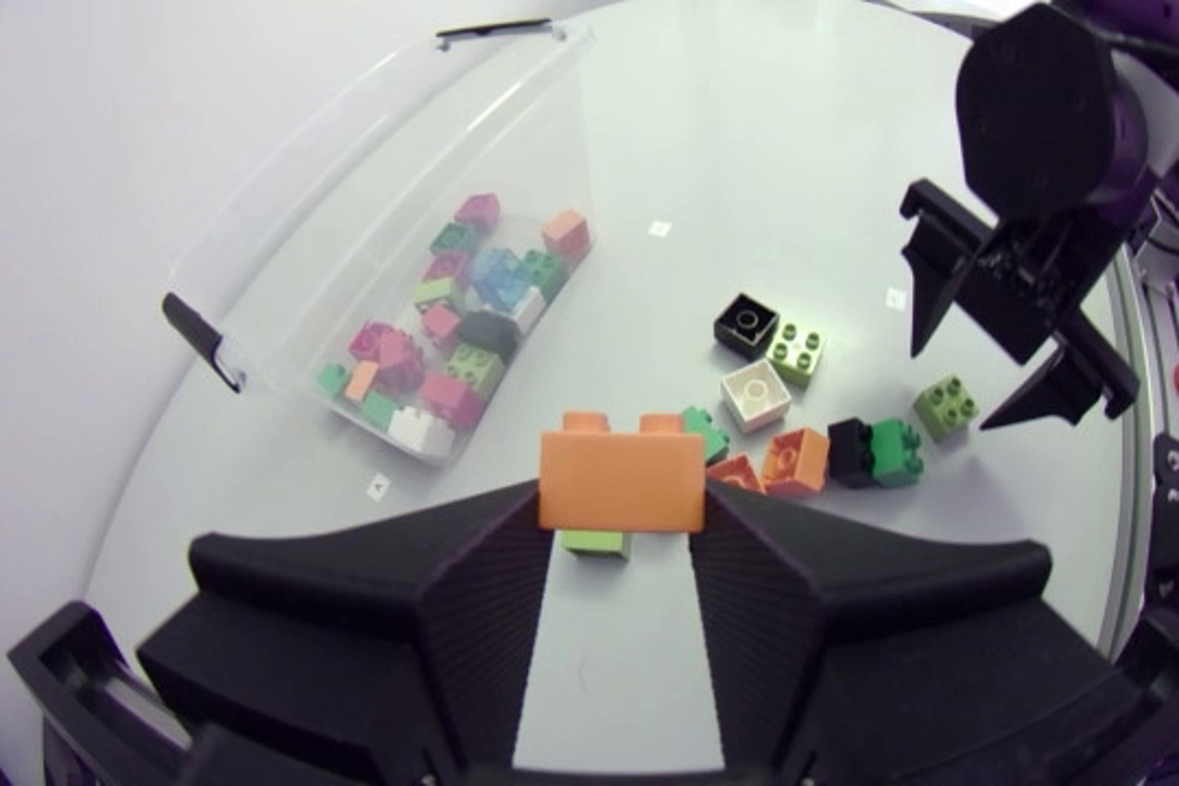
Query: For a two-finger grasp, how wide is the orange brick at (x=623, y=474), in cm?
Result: 2.0 cm
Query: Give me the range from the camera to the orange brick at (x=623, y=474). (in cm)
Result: 9.3 cm
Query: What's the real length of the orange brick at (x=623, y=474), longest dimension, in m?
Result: 0.032 m
